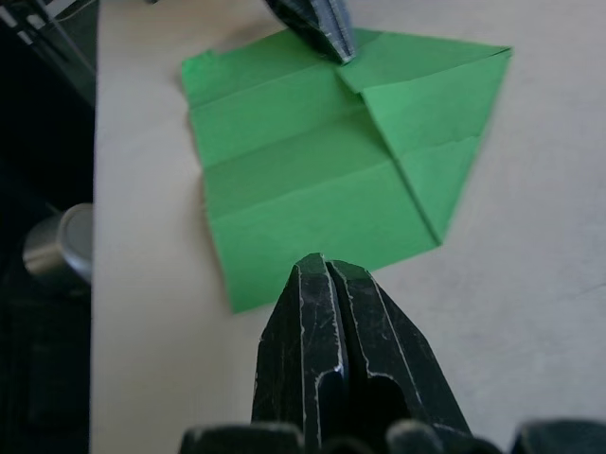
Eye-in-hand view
### depth from camera for the spot at pixel column 443, row 82
approximately 0.159 metres

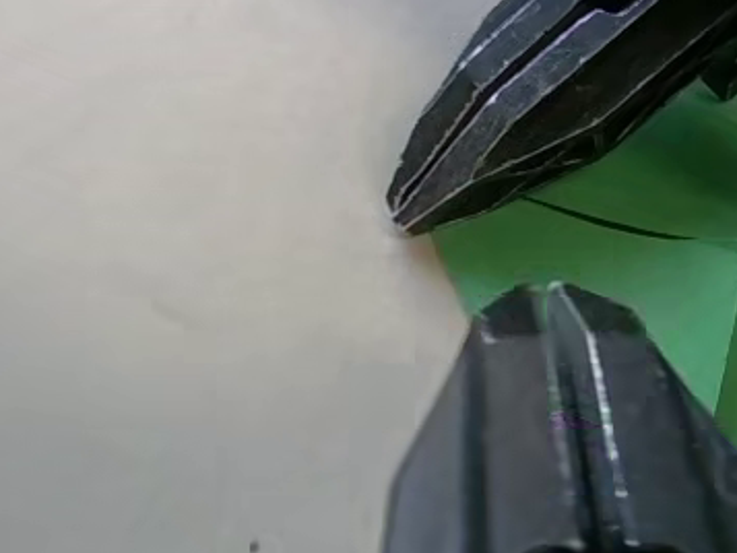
### depth from camera for the spot at pixel column 269, row 281
approximately 0.140 metres

